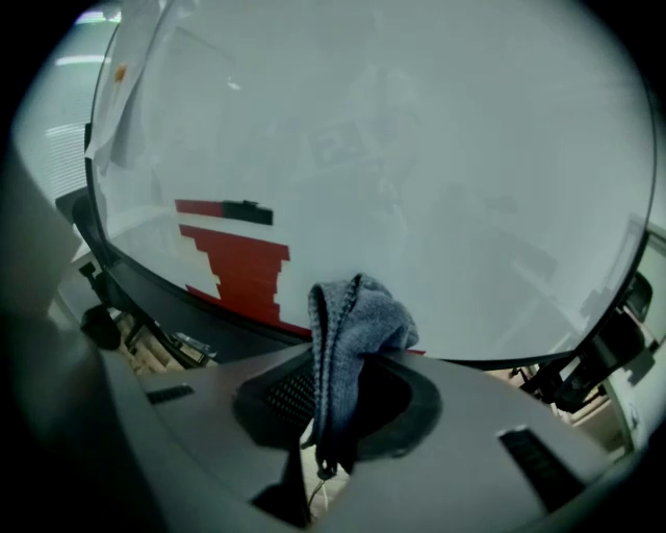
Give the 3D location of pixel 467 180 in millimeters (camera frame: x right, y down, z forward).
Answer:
(75, -49, 69)

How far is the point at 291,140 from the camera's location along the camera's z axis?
0.238ft

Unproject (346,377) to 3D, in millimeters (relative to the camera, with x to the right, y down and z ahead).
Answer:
(4, 61, 75)

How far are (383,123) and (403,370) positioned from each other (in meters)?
0.12

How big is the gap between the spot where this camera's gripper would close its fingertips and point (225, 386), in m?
0.07

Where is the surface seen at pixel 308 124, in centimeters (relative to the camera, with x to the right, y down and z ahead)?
(-1.6, -7.6, 6.7)

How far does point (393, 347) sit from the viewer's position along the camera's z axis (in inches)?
3.36

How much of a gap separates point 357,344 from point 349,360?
0.01 metres

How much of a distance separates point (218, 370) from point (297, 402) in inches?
1.89

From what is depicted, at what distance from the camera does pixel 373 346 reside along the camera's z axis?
8.1 centimetres

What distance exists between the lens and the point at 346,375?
7.6 cm

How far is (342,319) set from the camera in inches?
3.35

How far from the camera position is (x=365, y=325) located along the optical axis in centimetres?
8.3

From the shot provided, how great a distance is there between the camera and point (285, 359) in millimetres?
74

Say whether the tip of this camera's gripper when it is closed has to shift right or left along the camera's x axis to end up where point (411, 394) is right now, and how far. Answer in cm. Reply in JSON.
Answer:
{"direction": "right", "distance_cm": 3.7}

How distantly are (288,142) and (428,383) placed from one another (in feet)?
0.45

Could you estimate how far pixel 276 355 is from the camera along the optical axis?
78 mm

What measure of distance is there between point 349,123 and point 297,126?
28 mm

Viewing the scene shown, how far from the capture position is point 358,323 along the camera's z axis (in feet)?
0.27
